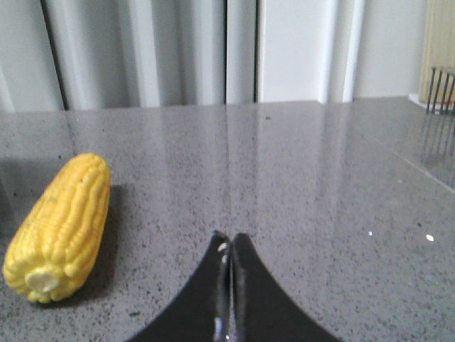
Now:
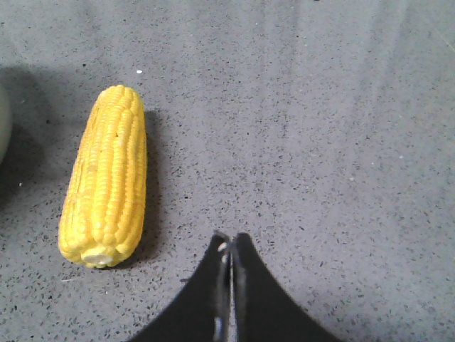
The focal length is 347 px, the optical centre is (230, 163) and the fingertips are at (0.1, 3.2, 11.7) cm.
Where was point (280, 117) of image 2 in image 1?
[238, 187]
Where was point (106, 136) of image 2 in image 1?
[71, 180]
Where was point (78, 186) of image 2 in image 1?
[36, 214]
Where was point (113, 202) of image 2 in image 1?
[69, 224]
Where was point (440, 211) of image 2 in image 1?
[389, 248]
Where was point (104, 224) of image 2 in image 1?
[56, 239]
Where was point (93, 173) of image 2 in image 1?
[53, 204]
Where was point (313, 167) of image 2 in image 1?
[268, 219]
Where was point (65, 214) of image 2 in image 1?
[17, 236]
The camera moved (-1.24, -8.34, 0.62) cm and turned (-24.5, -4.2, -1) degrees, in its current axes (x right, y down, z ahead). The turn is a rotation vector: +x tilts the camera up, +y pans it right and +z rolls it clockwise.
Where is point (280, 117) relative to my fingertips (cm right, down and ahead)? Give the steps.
In image 1: (238, 187)
Lens distortion: small
Without the rotation = (238, 187) rotated by (24.5, 4.2, 1) degrees = (266, 33)
Parallax in y = 33 − 117 = -84 px
Pixels from centre = 33 − 163 = -130 px
Depth = (focal length × move down − pixels from centre × move ahead) ÷ parallax = (347 × (-8.34) − (-130) × 0.62) ÷ (-84) = (-2893.98 − (-80.6)) ÷ (-84) = -2813.38 ÷ (-84) = 33.5 cm
Right of the camera = (x − centre x) × depth ÷ focal length = (280 − 230) × 33.5 ÷ 347 = 4.8 cm
Down from the camera = (y − centre y) × depth ÷ focal length = (117 − 163) × 33.5 ÷ 347 = -4.4 cm
Offset = (right, down, depth) − fingertips = (4.8, -4.4, 33.5) − (0.1, 3.2, 11.7) = (4.7, -7.6, 21.8) cm
Between the fingers? no
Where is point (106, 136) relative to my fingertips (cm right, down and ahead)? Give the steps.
In image 1: (71, 180)
Lens distortion: small
Without the rotation = (71, 180) rotated by (24.5, 4.2, 1) degrees = (92, 24)
Parallax in y = 24 − 136 = -112 px
Pixels from centre = 24 − 163 = -139 px
Depth = (focal length × move down − pixels from centre × move ahead) ÷ parallax = (347 × (-8.34) − (-139) × 0.62) ÷ (-112) = (-2893.98 − (-86.18)) ÷ (-112) = -2807.8 ÷ (-112) = 25.1 cm
Right of the camera = (x − centre x) × depth ÷ focal length = (106 − 230) × 25.1 ÷ 347 = -9.0 cm
Down from the camera = (y − centre y) × depth ÷ focal length = (136 − 163) × 25.1 ÷ 347 = -2.0 cm
Offset = (right, down, depth) − fingertips = (-9.0, -2.0, 25.1) − (0.1, 3.2, 11.7) = (-9.1, -5.2, 13.4) cm
Between the fingers? no
